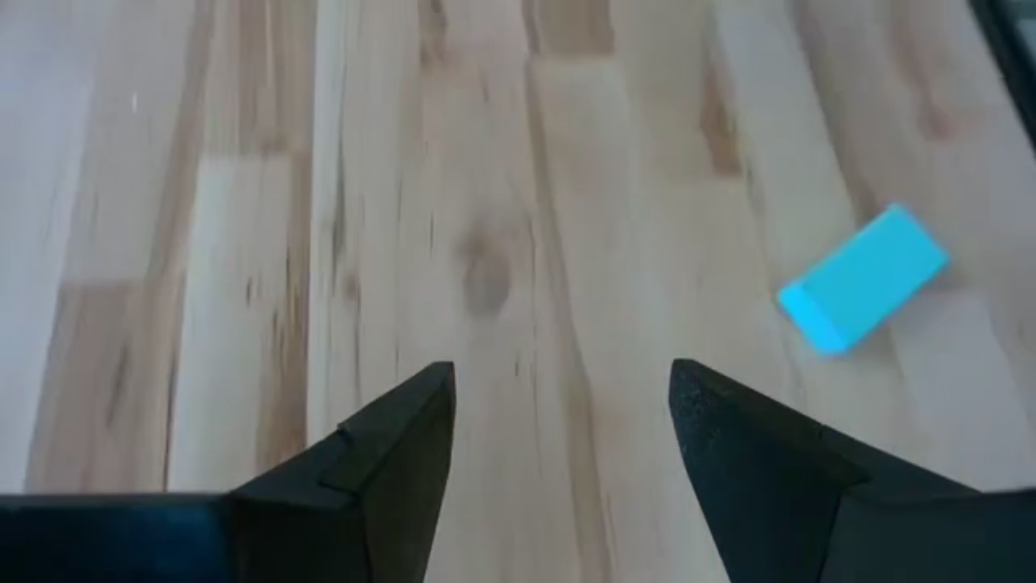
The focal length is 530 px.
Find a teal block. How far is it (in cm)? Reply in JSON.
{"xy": [839, 300], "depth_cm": 19.1}
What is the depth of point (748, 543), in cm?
7.7
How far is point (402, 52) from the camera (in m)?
0.229
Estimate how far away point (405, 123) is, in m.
0.218
